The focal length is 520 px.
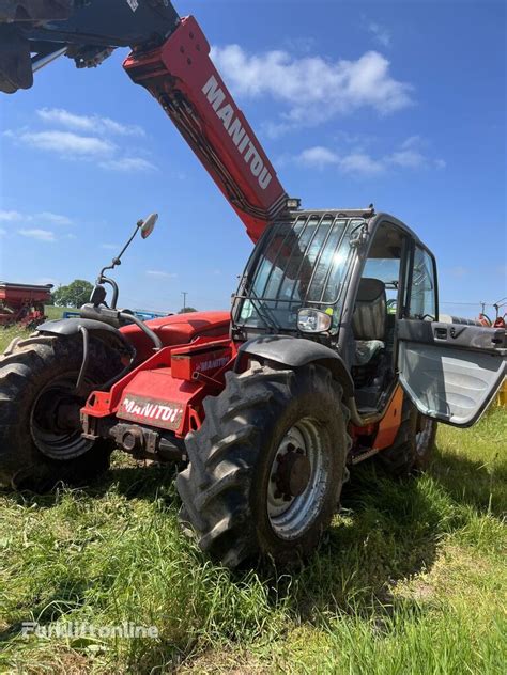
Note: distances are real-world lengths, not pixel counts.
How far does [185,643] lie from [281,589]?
2.13ft

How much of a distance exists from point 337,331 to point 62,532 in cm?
222

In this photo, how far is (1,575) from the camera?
8.84 ft

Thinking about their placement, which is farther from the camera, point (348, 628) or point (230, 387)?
point (230, 387)

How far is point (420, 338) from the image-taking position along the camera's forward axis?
12.5 ft

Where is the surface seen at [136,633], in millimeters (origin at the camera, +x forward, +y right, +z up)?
(2215, -499, -1264)

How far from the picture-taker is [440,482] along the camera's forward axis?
15.1 feet

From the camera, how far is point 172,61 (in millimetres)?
3986

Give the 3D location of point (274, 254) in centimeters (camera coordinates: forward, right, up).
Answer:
(430, 17, 69)

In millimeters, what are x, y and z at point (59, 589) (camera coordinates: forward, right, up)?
(2604, -972, -1261)

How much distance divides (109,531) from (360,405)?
2.02m

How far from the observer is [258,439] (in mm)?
2623

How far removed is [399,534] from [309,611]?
3.99ft

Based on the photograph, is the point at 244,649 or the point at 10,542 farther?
the point at 10,542

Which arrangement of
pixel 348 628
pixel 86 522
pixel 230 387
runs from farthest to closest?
pixel 86 522, pixel 230 387, pixel 348 628

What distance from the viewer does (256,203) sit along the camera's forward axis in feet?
15.4

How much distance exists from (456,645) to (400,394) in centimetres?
253

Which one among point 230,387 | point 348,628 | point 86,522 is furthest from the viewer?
point 86,522

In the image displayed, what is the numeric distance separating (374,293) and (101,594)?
319cm

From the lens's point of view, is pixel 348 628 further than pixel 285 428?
No

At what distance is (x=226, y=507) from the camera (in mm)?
2539

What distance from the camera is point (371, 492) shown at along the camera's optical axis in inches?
165

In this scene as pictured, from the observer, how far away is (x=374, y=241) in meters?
4.58
